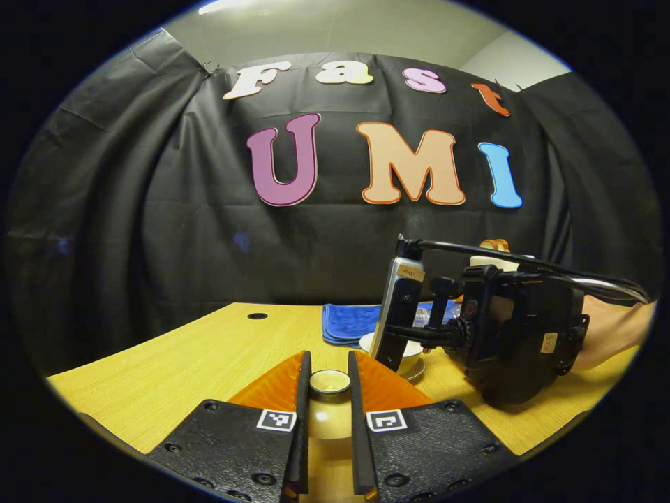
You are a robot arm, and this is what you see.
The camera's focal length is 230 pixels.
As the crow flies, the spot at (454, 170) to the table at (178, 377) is 90.0 cm.
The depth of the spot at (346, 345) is 35.3 cm.
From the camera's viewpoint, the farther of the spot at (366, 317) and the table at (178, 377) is the spot at (366, 317).
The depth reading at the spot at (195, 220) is 61.6 cm.
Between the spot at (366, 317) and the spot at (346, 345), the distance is 10.9 cm.
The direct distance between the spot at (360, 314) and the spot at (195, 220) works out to 59.6 cm.
